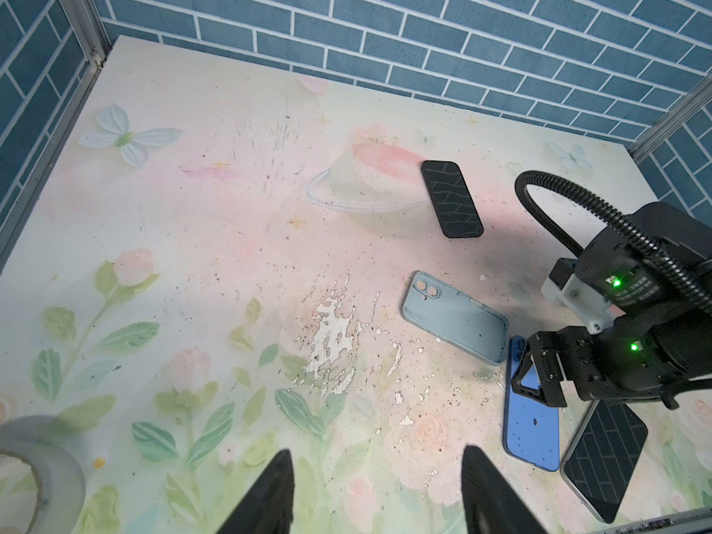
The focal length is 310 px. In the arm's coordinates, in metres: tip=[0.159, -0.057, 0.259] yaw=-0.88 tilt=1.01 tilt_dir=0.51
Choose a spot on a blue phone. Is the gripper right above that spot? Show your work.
Blue phone: pixel (530, 420)
Where the gripper would land: (300, 471)
Error right in the image ≈ 0.271 m
Error up in the image ≈ 0.048 m
Image right, in the arm's axes = (cos(yaw), sin(yaw)) = (cos(-0.88), sin(-0.88)) = (0.637, -0.771)
Image up, in the arm's axes = (-sin(yaw), cos(yaw)) = (0.771, 0.637)
Move = error right × image right + error up × image up = 0.271 × (0.637, -0.771) + 0.048 × (0.771, 0.637) = (0.210, -0.178) m
New position = tip + move = (0.159, -0.057) + (0.210, -0.178) = (0.369, -0.235) m
Distance to move = √(0.210² + (-0.178)²) = 0.275 m
Lined up (within 0.02 m)? 0.275 ≥ 0.02, so no
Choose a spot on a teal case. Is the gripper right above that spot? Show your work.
Teal case: pixel (436, 306)
Where the gripper would land: (300, 471)
Error right in the image ≈ 0.165 m
Error up in the image ≈ 0.182 m
Image right, in the arm's axes = (cos(yaw), sin(yaw)) = (cos(-0.88), sin(-0.88)) = (0.637, -0.771)
Image up, in the arm's axes = (-sin(yaw), cos(yaw)) = (0.771, 0.637)
Move = error right × image right + error up × image up = 0.165 × (0.637, -0.771) + 0.182 × (0.771, 0.637) = (0.245, -0.011) m
New position = tip + move = (0.159, -0.057) + (0.245, -0.011) = (0.404, -0.068) m
Distance to move = √(0.245² + (-0.011)²) = 0.245 m
Lined up (within 0.02 m)? 0.245 ≥ 0.02, so no
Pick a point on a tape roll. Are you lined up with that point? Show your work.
Tape roll: pixel (68, 492)
Where the gripper would land: (300, 471)
Error right in the image ≈ -0.177 m
Error up in the image ≈ -0.012 m
Image right, in the arm's axes = (cos(yaw), sin(yaw)) = (cos(-0.88), sin(-0.88)) = (0.637, -0.771)
Image up, in the arm's axes = (-sin(yaw), cos(yaw)) = (0.771, 0.637)
Move = error right × image right + error up × image up = -0.177 × (0.637, -0.771) + (-0.012) × (0.771, 0.637) = (-0.122, 0.129) m
New position = tip + move = (0.159, -0.057) + (-0.122, 0.129) = (0.037, 0.072) m
Distance to move = √((-0.122)² + 0.129²) = 0.178 m
Lined up (within 0.02 m)? 0.178 ≥ 0.02, so no
